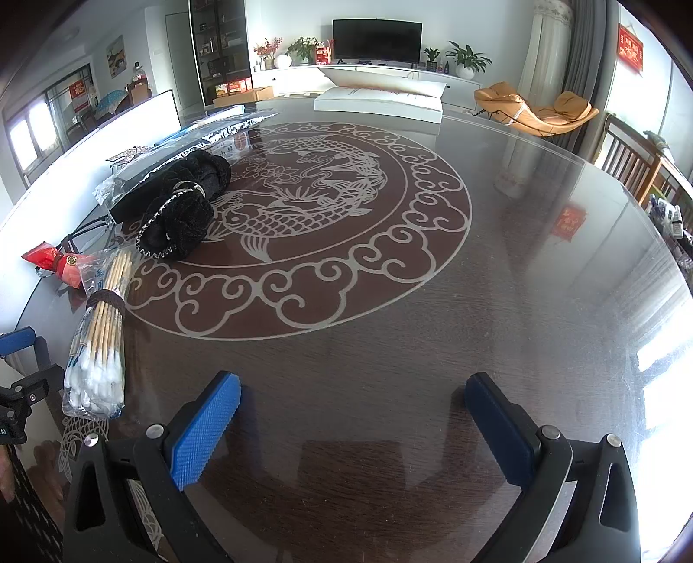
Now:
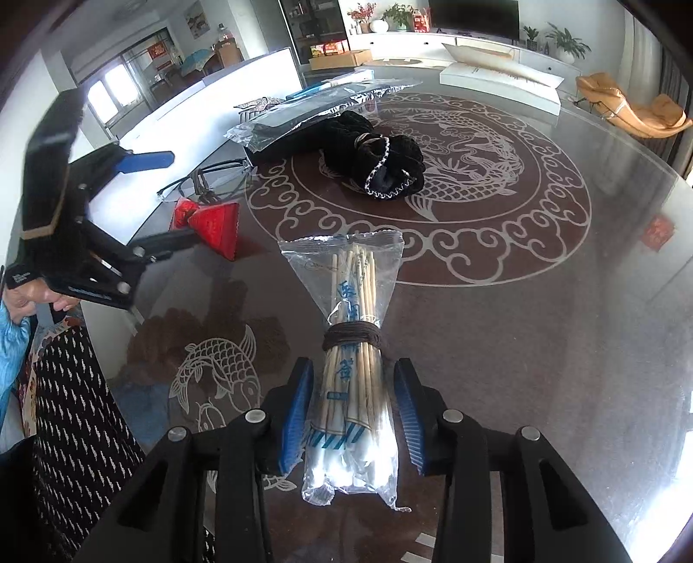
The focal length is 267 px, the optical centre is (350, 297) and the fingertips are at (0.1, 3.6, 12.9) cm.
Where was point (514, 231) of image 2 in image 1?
[364, 255]
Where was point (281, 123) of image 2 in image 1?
[134, 176]
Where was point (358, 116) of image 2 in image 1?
[206, 158]
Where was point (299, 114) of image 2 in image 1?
[150, 164]
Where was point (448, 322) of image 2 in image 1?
[278, 380]
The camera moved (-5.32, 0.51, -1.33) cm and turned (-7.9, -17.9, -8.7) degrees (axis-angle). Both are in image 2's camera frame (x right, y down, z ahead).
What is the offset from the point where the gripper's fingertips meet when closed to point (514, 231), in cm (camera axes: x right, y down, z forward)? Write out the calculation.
Match in image 1: (364, 255)
Lens distortion: too large to triangulate
Depth by eye ≈ 15.7 cm
Right of the camera ≈ 11.4 cm
Down from the camera ≈ -4.6 cm
Offset = (right, down, depth) − fingertips = (11.4, -4.6, 15.7) − (0.1, 3.6, 12.9) = (11.3, -8.2, 2.8) cm
Would the fingertips close on that exact spot? no
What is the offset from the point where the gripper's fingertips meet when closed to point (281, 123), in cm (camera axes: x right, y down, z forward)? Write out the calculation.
Match in image 1: (134, 176)
Lens distortion: too large to triangulate
Depth by eye ≈ 20.5 cm
Right of the camera ≈ -6.5 cm
Down from the camera ≈ -16.2 cm
Offset = (right, down, depth) − fingertips = (-6.5, -16.2, 20.5) − (0.1, 3.6, 12.9) = (-6.6, -19.8, 7.6) cm
Would the fingertips close on that exact spot? no
